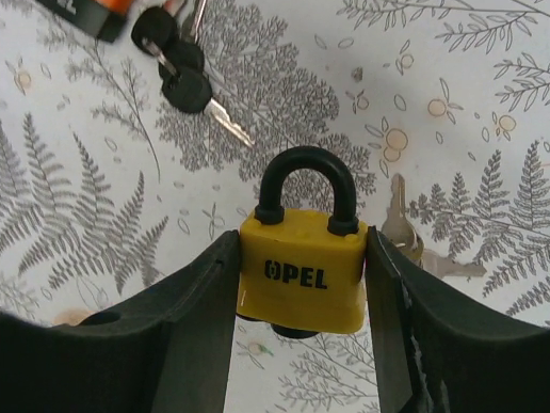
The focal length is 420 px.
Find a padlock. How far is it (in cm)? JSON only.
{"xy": [302, 283], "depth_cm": 14.1}
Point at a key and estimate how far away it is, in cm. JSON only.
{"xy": [155, 25], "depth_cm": 20.2}
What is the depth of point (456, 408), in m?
0.06
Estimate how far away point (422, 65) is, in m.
0.20
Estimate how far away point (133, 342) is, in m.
0.06
